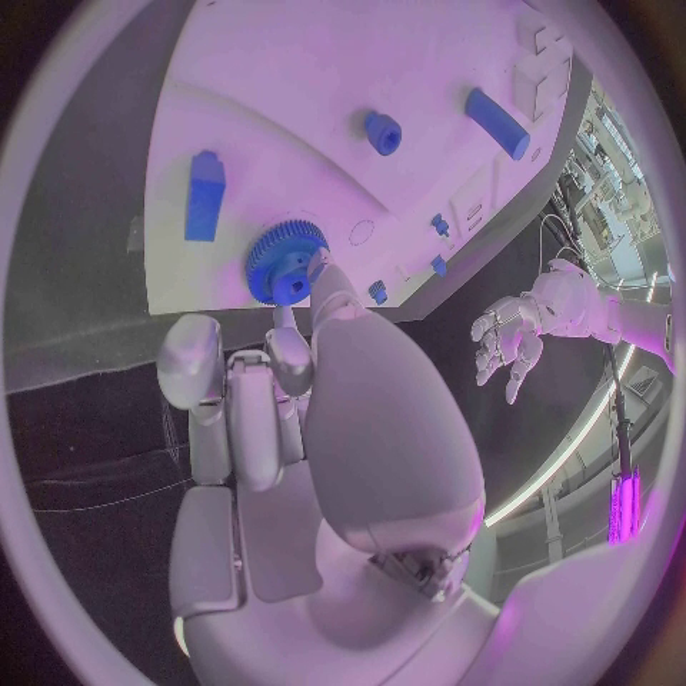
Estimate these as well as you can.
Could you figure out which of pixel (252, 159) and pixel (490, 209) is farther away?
pixel (490, 209)
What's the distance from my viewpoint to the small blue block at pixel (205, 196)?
4.9 cm
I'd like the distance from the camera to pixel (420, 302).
47.5 cm
